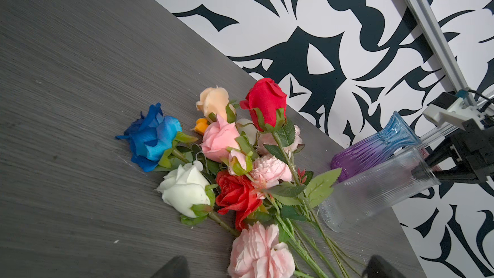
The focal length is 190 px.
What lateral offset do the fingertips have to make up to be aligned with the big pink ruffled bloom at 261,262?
0.5 in to the left
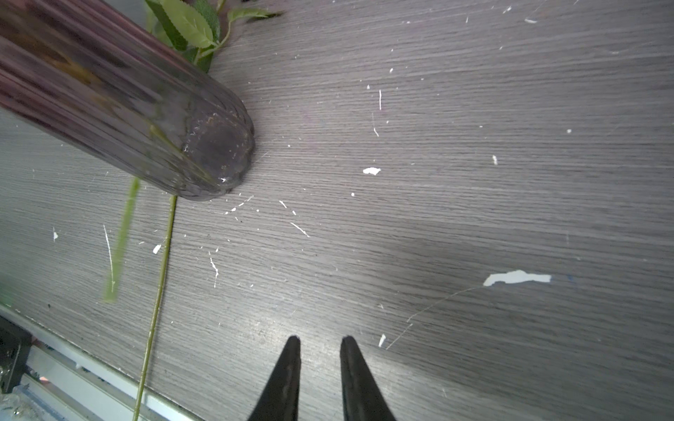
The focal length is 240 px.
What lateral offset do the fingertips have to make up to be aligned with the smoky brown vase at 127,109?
4.9 in to the left
